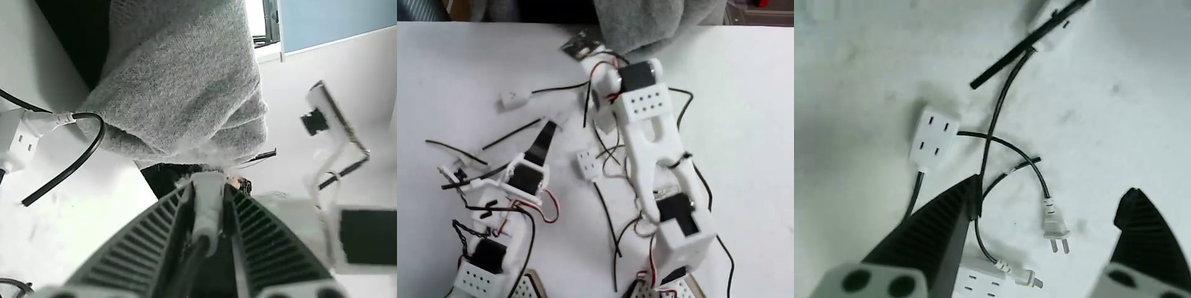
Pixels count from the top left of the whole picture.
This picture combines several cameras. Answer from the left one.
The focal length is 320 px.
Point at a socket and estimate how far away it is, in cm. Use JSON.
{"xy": [13, 140], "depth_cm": 26.8}
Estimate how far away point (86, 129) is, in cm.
39.3
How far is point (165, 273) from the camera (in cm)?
8.8
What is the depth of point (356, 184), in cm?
315.6
